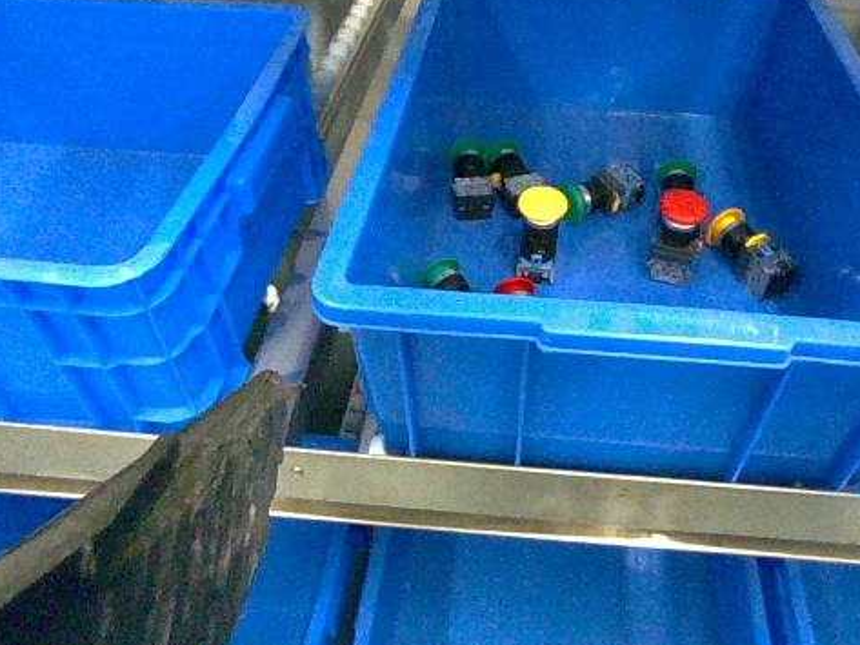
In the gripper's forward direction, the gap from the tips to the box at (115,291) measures 22.9 centimeters.
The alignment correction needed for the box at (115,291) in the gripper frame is 21.2 centimeters to the left and 13.6 centimeters down.
